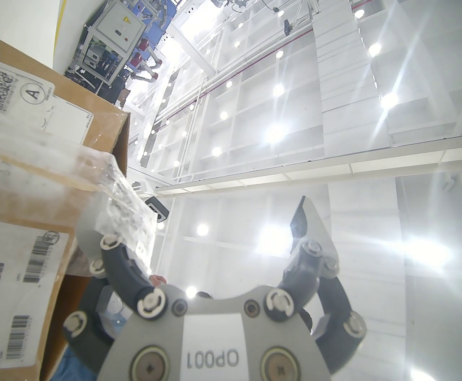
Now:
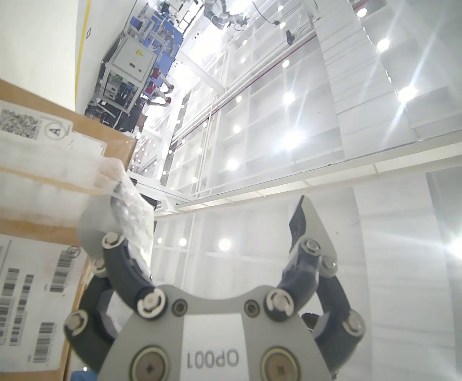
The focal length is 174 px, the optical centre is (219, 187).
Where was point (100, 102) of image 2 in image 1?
[78, 70]
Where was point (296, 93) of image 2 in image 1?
[285, 87]
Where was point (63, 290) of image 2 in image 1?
[39, 280]
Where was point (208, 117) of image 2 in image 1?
[196, 100]
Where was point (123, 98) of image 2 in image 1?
[105, 68]
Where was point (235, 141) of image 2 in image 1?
[222, 128]
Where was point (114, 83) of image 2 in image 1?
[96, 51]
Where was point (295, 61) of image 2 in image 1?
[288, 53]
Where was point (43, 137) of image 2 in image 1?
[17, 100]
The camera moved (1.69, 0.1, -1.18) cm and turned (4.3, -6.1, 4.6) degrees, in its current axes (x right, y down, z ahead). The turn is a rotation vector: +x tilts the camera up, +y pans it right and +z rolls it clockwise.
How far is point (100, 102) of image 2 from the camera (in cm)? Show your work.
Match in image 1: (78, 70)
Lens distortion: too large to triangulate
Depth by eye: about 451.8 cm
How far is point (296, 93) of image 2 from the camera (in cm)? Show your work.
Match in image 1: (285, 87)
Lens distortion: small
Without the rotation = (285, 87) rotated by (-4.3, 6.1, -4.6) degrees = (296, 94)
Shift in y = 94 - 93 = 1 px, too small to triangulate
Depth by eye: about 644.2 cm
